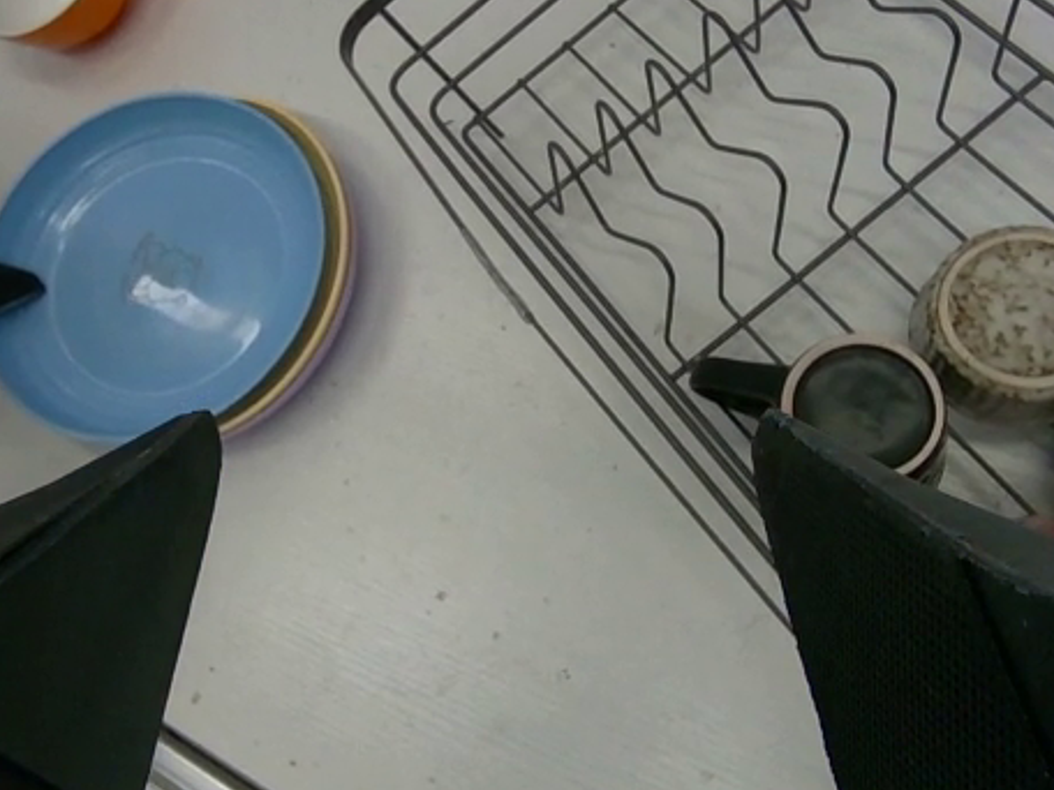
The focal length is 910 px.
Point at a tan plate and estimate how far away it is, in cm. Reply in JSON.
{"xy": [313, 336], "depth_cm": 45.2}
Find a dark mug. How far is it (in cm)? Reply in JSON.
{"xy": [863, 389], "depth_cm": 29.1}
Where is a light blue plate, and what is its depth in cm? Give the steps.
Position in the image: (169, 220)
Edge pixels: (19, 400), (285, 133)
Span in pixels = √((285 − 19)² + (400 − 133)²) = 377 px
Actual span ≈ 20.3 cm
Distance from the camera = focal length × actual span ÷ span in pixels = 910 × 20.3 ÷ 377 = 49.0 cm
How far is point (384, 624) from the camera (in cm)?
42.5
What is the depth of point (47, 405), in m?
0.483
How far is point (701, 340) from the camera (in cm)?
41.5
